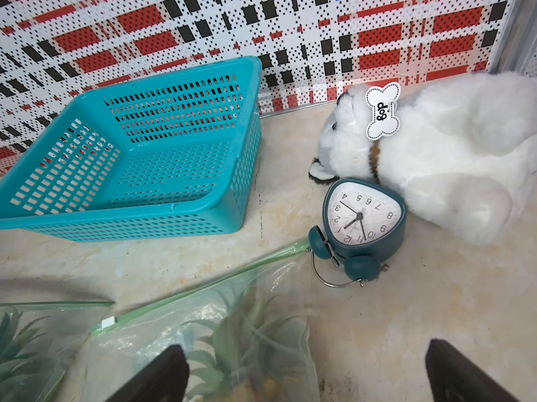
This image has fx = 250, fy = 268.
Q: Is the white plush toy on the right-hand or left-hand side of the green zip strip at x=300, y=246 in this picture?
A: right
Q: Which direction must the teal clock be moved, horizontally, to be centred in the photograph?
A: left
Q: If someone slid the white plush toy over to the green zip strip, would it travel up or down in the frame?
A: down
